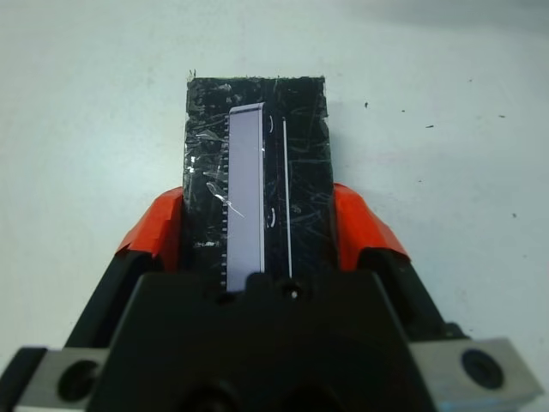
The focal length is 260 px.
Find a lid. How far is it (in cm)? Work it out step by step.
Pixel: (258, 164)
Edges: (183, 186), (332, 178)
Size in the image = √((332 − 183)² + (186 − 178)²) = 149 px
True size ≈ 6.1 cm
Distance from the camera = focal length × true size ÷ size in the image = 260 × 6.1 ÷ 149 = 10.6 cm
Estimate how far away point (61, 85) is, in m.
0.147
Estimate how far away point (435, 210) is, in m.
0.111
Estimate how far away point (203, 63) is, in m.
0.142
